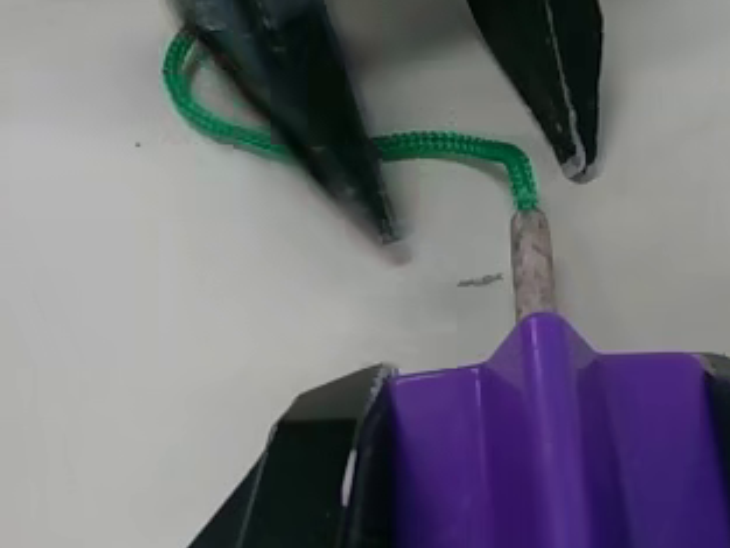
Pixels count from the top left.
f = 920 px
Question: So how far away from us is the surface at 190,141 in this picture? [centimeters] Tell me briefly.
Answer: Seen from the camera, the surface at 190,141 lies at a depth of 14.1 centimeters.

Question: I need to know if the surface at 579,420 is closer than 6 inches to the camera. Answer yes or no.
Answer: Yes

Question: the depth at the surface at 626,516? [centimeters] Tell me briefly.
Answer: The depth of the surface at 626,516 is 7.6 centimeters.

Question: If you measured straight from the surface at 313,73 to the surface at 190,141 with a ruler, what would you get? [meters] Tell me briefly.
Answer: A string stretched from the surface at 313,73 to the surface at 190,141 would measure 0.034 meters.

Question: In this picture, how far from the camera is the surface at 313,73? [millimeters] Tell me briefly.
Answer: The surface at 313,73 has a depth from the camera of 114 millimeters.

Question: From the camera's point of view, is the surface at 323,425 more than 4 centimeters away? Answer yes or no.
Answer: Yes

